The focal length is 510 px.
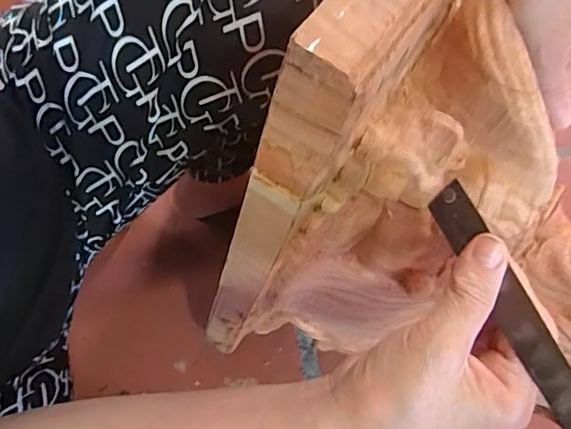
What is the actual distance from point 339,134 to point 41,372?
11.70 inches

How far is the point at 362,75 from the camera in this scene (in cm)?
21.0

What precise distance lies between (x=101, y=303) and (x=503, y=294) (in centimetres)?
50.2

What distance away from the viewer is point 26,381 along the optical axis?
0.37 metres

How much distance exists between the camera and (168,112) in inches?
13.62

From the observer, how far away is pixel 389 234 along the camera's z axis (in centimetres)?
30.8

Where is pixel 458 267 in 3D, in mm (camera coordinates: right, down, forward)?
(78, 24, 232)

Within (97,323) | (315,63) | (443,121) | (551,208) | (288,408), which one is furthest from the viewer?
(97,323)

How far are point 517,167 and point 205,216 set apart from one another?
1.396ft

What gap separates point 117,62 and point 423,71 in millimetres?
189

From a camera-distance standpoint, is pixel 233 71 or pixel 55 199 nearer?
pixel 233 71

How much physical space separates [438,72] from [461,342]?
0.498 ft

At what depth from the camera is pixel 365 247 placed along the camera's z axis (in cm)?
33.3

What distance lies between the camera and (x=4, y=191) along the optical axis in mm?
320

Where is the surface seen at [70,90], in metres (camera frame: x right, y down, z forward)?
(-0.143, -0.083, 0.346)

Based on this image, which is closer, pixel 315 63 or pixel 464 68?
pixel 315 63

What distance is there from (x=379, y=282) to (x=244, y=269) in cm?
9.8

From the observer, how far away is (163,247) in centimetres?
64.4

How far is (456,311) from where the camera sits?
219mm

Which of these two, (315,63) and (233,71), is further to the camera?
(233,71)

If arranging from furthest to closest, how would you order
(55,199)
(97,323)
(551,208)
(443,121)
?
(97,323), (55,199), (551,208), (443,121)

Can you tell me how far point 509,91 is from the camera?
0.26 metres

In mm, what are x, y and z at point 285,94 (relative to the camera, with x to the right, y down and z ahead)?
(0, -53, 232)
